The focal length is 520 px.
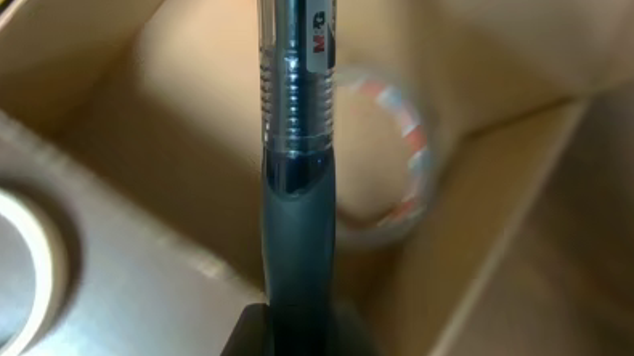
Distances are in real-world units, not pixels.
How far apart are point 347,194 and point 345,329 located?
200 mm

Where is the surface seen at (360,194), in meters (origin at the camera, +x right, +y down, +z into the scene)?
(0.023, 0.009, 0.285)

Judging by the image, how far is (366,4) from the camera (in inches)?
9.04

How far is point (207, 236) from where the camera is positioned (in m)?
0.27

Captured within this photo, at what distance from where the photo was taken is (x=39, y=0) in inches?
6.94

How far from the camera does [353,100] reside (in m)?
0.29

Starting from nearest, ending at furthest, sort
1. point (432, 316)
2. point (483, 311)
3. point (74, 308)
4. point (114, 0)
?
point (432, 316), point (114, 0), point (74, 308), point (483, 311)

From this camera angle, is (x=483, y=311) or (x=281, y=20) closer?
(x=281, y=20)

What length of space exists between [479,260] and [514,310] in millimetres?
121

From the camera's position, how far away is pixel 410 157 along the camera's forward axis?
29.0cm

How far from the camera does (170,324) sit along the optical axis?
264 millimetres

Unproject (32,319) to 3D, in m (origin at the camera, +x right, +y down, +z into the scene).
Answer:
(-0.128, 0.064, 0.231)

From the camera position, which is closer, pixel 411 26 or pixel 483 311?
pixel 411 26

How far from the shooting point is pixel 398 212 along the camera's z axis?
0.28m

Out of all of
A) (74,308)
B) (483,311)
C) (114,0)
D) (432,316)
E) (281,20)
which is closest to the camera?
(281,20)

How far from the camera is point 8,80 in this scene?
0.19 metres

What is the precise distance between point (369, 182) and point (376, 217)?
0.064 feet

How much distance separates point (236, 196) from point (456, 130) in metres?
0.13

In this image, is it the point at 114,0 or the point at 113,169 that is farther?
the point at 113,169

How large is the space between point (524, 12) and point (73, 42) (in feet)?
0.61

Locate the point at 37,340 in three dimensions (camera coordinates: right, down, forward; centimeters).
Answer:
(-13.6, 7.9, 24.9)

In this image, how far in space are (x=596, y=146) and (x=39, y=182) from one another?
31.4cm

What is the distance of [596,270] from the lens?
30.8 cm
